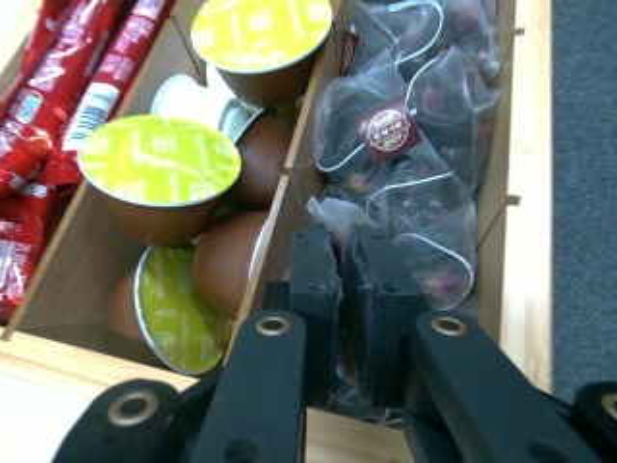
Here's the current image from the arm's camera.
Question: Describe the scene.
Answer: A black gripper reaches into a light wooden box split into compartments. From left to right, the compartments hold red packets, brown capsules with mostly yellow-green lids, and see-through tea bags with white strings. A dark blue-grey textured surface is visible on the right.

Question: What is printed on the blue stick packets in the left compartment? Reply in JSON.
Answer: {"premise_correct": false, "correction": "The packets in the left compartment are red, not blue.", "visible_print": "white text and a barcode"}

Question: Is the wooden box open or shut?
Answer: The wooden box is open.

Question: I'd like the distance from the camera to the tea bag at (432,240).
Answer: 14.6 cm

